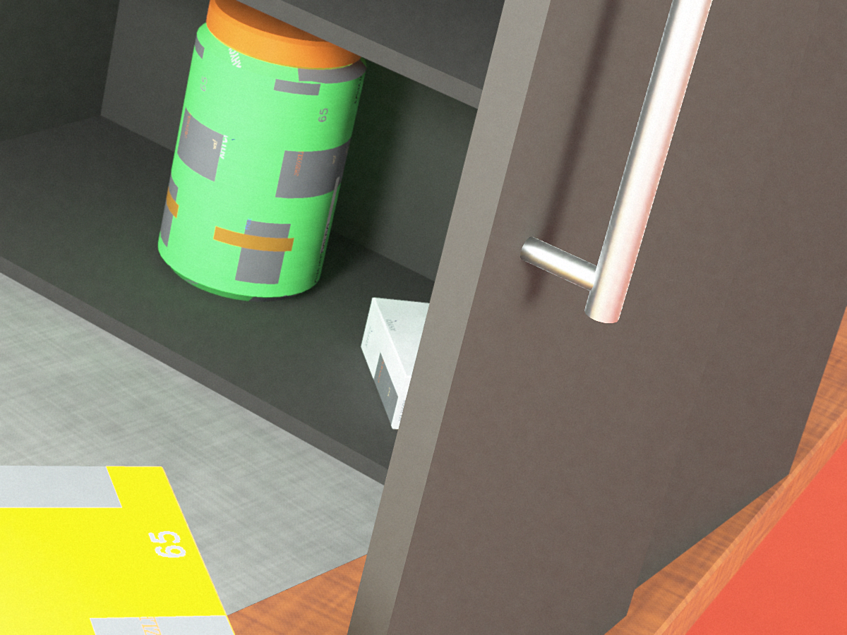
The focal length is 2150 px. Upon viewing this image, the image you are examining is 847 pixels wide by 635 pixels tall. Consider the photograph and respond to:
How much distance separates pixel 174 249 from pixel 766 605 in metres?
1.562

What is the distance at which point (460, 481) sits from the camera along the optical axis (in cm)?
70.3

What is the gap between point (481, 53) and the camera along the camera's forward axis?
3.129 feet

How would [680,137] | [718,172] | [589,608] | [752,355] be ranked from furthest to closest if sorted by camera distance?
[752,355], [589,608], [718,172], [680,137]

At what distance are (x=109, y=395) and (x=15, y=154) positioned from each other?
0.832 ft

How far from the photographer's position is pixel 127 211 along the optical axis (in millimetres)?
1182

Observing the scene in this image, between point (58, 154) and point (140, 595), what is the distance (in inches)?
27.44

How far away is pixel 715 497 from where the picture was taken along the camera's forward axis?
1007 millimetres

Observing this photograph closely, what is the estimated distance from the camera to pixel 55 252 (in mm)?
1118

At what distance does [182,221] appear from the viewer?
110.5 centimetres

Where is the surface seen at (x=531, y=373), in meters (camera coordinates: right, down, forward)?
(0.036, 0.019, 0.718)

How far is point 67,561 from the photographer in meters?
0.573

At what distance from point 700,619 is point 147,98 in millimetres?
1379

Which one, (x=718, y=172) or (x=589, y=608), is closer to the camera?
(x=718, y=172)

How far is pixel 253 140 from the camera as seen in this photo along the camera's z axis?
42.13 inches

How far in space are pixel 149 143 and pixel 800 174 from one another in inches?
19.13

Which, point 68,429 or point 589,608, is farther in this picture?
point 68,429

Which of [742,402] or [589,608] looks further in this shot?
[742,402]

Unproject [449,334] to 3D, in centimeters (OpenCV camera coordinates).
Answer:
(0.8, 0.5, 65.8)

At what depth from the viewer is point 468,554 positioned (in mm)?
738

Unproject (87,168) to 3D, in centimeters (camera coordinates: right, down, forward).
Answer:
(-19.1, -8.5, 122.2)

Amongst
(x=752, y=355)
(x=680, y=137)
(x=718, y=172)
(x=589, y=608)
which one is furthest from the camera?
(x=752, y=355)

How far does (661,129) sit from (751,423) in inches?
15.73
